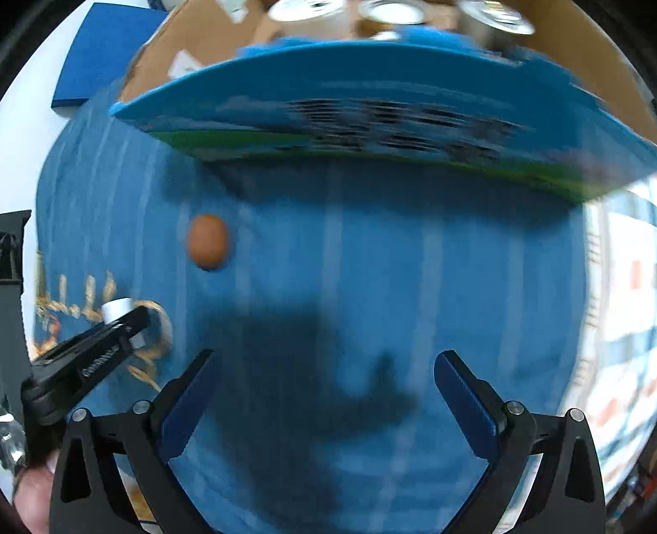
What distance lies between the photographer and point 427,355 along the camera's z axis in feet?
0.52

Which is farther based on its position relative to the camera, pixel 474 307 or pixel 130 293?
pixel 130 293

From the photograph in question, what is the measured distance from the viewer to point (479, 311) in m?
0.15

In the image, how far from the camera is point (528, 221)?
146mm

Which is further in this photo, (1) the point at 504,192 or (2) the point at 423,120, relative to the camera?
(1) the point at 504,192

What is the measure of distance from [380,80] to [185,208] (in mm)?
189

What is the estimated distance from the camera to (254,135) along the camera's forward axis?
0.469 ft

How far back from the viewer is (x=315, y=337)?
173 millimetres

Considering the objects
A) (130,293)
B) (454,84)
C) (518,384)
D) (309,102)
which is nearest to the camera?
(454,84)

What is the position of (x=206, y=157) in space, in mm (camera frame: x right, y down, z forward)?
(-104, -94, 186)

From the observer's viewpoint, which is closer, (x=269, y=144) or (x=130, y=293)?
(x=269, y=144)

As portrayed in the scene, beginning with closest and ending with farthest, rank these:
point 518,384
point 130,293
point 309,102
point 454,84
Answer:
point 454,84, point 309,102, point 518,384, point 130,293

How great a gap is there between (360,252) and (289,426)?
0.15 m

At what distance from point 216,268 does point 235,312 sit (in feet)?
0.12

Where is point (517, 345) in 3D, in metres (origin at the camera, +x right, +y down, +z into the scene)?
(0.140, 0.056, 0.144)

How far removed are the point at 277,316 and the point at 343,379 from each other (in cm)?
6.6

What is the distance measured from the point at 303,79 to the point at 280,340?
0.16 meters

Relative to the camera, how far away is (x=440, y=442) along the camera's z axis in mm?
152

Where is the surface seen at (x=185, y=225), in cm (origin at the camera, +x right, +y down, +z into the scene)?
(-12.5, -3.7, 19.7)

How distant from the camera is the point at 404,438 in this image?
0.16 metres

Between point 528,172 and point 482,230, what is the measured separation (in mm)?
56

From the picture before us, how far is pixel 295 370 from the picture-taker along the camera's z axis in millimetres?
176

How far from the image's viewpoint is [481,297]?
15.1 centimetres
